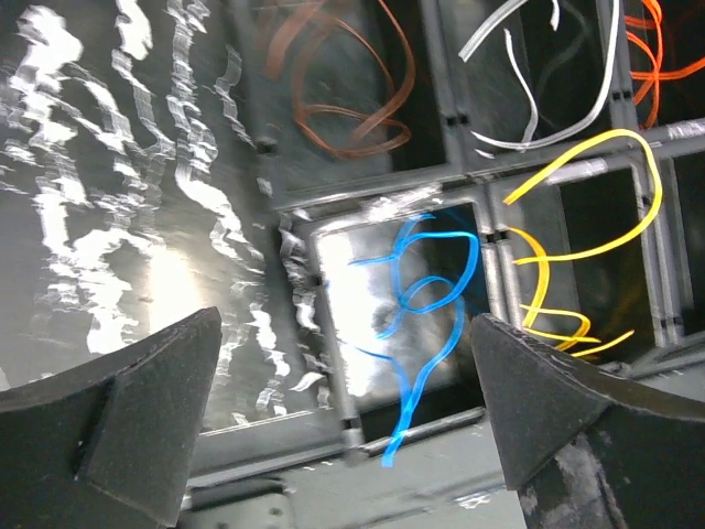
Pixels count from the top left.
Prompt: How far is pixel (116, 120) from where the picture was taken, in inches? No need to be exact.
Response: Roughly 12 inches from the viewpoint.

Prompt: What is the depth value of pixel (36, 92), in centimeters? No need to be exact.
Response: Somewhere near 28 centimeters.

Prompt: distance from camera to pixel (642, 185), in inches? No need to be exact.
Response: About 12 inches.

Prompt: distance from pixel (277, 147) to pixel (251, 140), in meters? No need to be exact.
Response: roughly 0.08 meters

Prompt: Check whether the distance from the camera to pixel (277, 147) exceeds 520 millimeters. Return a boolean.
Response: False

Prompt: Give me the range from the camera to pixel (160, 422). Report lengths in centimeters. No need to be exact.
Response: Somewhere near 10 centimeters.

